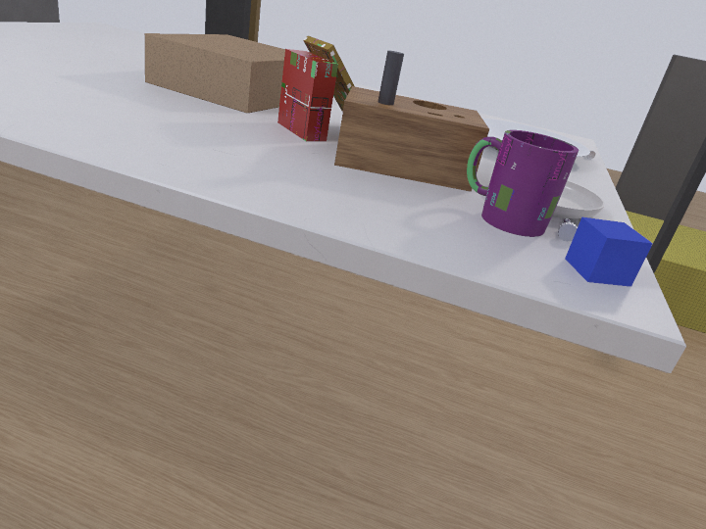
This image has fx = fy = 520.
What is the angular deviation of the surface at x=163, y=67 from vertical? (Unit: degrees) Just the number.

0

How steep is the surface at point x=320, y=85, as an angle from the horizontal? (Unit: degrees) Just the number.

90

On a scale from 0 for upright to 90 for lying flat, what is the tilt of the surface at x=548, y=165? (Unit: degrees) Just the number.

0

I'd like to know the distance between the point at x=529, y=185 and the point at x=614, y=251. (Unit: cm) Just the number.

10.0

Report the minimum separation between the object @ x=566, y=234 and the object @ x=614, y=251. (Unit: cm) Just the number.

3.9

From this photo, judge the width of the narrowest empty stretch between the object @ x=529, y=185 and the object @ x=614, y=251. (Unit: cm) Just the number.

4.4

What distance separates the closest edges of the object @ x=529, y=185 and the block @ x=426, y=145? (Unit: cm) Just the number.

3.9

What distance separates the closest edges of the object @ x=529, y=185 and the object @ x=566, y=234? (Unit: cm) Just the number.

1.0

